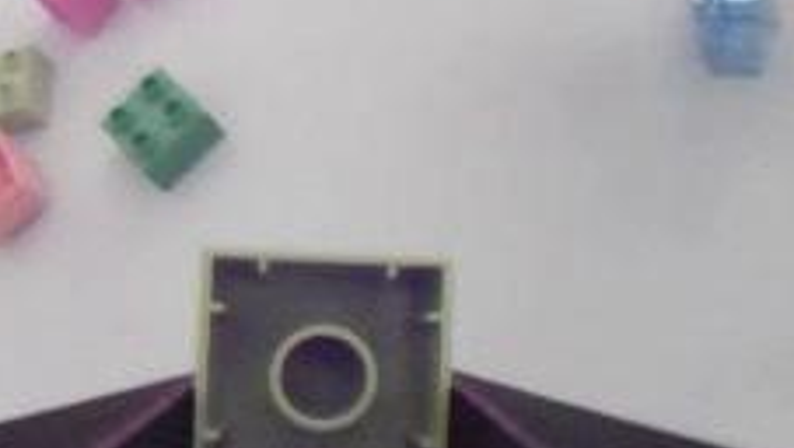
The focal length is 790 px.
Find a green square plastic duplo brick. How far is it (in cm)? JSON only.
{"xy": [159, 127], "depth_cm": 27.8}
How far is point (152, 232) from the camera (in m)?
0.284
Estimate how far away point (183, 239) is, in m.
0.280
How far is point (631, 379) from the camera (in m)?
0.220
